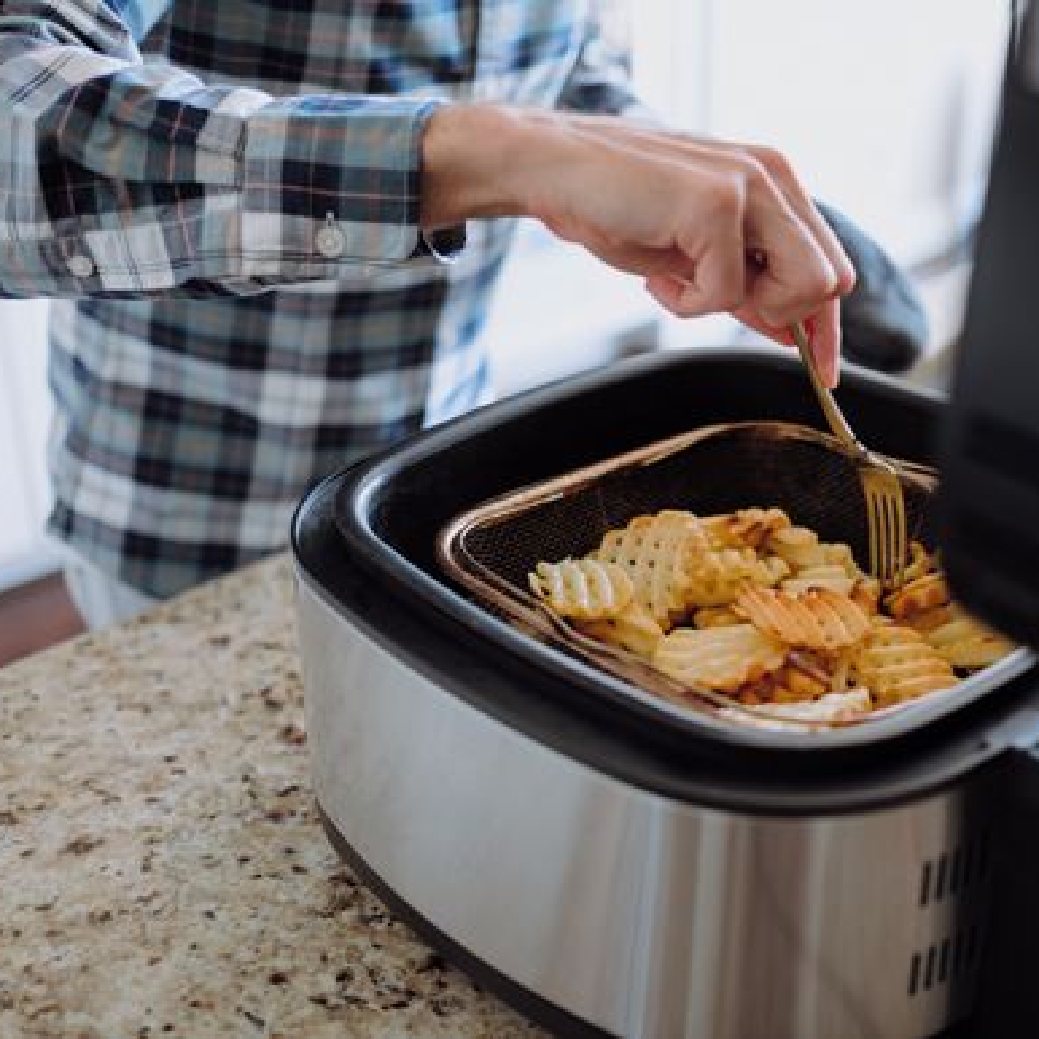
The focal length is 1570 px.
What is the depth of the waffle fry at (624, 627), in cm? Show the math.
Opposite edges: (573, 621), (653, 653)
Actual span ≈ 4.4 cm
Span in the image = √((653 - 573)² + (653 - 621)²) = 86 px
Distance = focal length · actual span / span in the image = 1570 · 4.4 / 86 = 80.3 cm
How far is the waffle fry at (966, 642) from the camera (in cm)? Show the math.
Opposite edges: (938, 614), (1007, 655)
Actual span ≈ 4.1 cm
Span in the image = √((1007 - 938)² + (655 - 614)²) = 80 px
Distance = focal length · actual span / span in the image = 1570 · 4.1 / 80 = 80.5 cm
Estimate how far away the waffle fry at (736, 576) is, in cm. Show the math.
Opposite edges: (688, 582), (789, 570)
Actual span ≈ 5.5 cm
Span in the image = √((789 - 688)² + (582 - 570)²) = 102 px
Distance = focal length · actual span / span in the image = 1570 · 5.5 / 102 = 84.7 cm
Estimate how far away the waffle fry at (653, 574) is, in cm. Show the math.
Opposite edges: (607, 532), (688, 611)
Actual span ≈ 6.2 cm
Span in the image = √((688 - 607)² + (611 - 532)²) = 113 px
Distance = focal length · actual span / span in the image = 1570 · 6.2 / 113 = 86.1 cm
